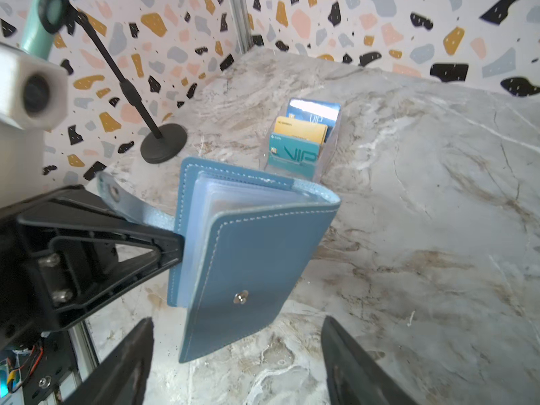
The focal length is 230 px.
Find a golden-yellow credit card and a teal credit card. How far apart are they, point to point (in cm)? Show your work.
Golden-yellow credit card: at (290, 127), depth ≈ 38.2 cm
Teal credit card: at (293, 152), depth ≈ 37.1 cm
Difference in the image plane ≈ 4.2 cm
Depth difference = 38.2 - 37.1 = 1.1 cm
Total distance = sqrt(difference in the image plane^2 + depth difference^2) = sqrt(4.2^2 + 1.1^2) = 4.3 cm
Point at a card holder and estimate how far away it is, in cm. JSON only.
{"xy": [263, 222], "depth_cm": 9.5}
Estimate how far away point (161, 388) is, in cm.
27.4
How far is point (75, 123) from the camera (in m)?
0.540
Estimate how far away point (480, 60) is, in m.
0.384
